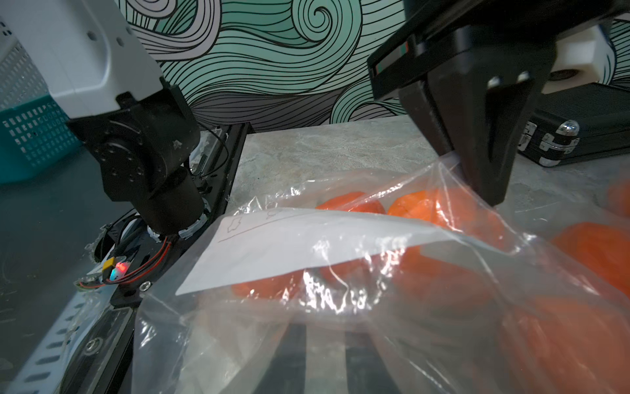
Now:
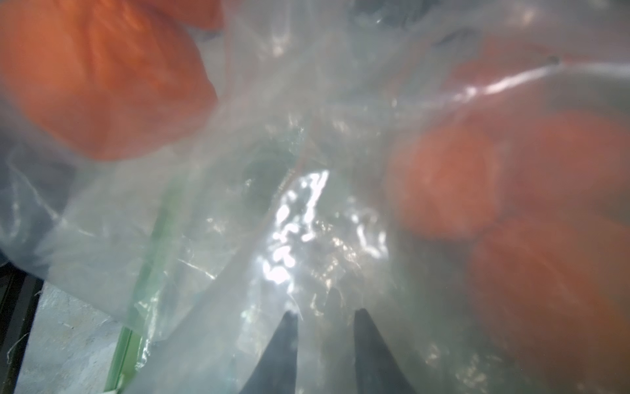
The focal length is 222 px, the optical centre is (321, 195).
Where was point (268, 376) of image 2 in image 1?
moved
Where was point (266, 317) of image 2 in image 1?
out of view
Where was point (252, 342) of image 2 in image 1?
out of view
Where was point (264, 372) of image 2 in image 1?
moved
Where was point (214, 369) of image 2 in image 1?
out of view
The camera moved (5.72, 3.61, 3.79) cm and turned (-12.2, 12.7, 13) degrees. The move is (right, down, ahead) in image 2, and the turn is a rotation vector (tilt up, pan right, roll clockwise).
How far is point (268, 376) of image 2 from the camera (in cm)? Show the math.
Match in image 1: it moved, so can't triangulate
Depth by eye ≈ 6.1 cm
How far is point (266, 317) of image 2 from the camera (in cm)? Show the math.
Match in image 1: out of view, so can't triangulate
Depth by eye ≈ 12.6 cm
